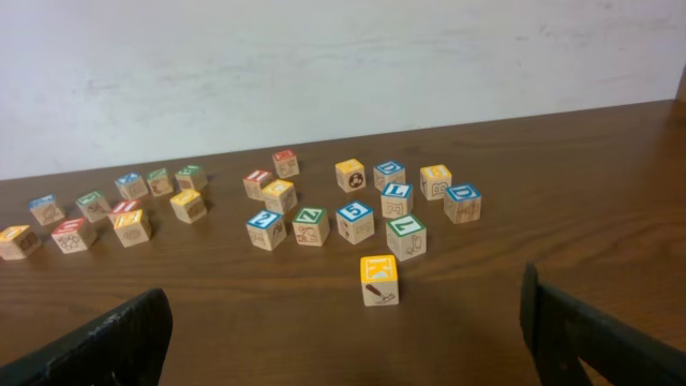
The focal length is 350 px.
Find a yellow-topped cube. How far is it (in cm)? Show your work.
Location: (377, 266)
Opposite edges: (377, 256), (381, 305)
Size in the image = √((381 - 377)² + (305 - 256)²) = 49 px
Physical size ≈ 4.0 cm
Distance from the camera = focal length × physical size / size in the image = 350 × 4.0 / 49 = 28.6 cm
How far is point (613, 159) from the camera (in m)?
0.447
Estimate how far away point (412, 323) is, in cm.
28.1
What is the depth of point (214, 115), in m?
0.597
